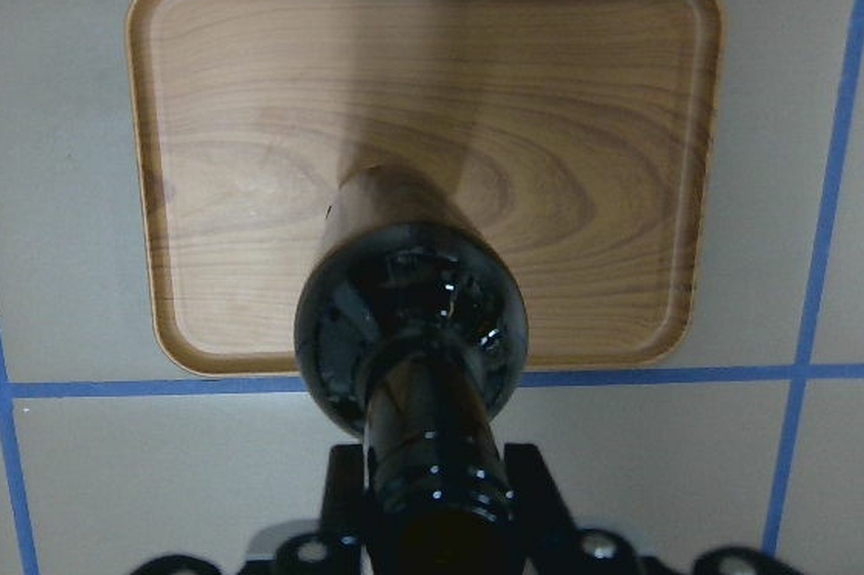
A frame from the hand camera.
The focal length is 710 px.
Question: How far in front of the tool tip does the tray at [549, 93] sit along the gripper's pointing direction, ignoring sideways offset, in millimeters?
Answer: 234 mm.

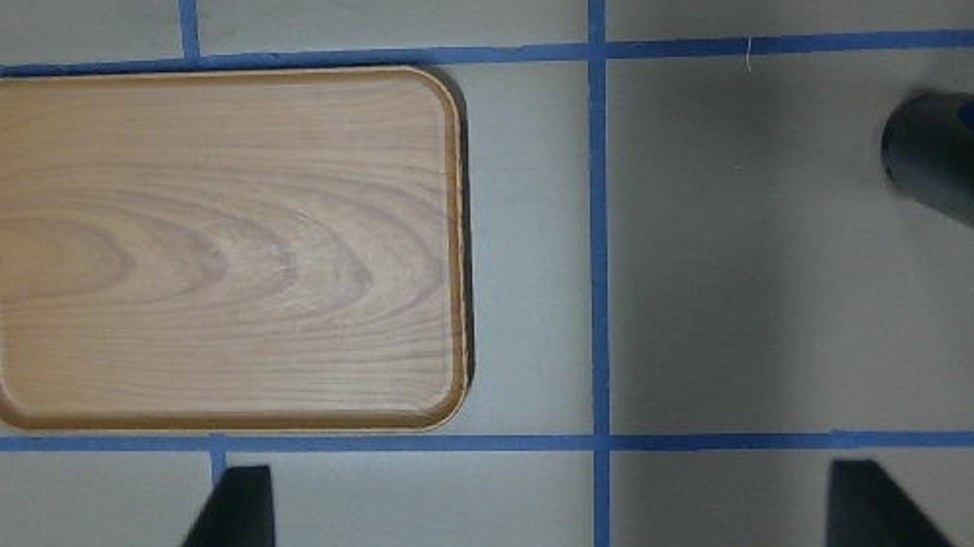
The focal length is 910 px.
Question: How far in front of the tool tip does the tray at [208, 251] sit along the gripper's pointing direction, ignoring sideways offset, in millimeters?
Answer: 394 mm.

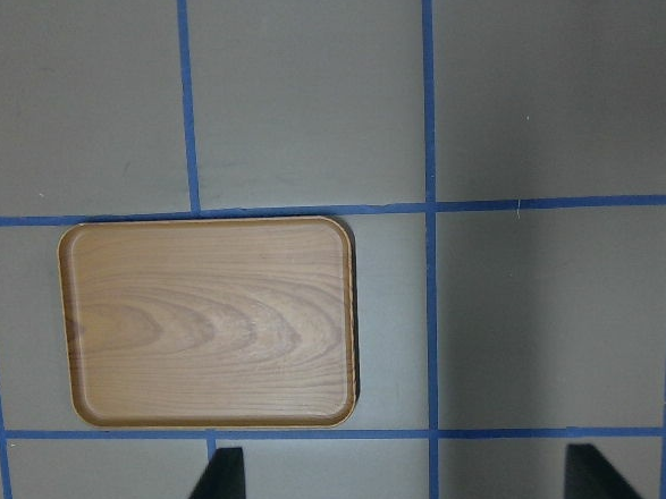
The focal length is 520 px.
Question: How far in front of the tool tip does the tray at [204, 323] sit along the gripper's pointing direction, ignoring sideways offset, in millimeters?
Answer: 393 mm.

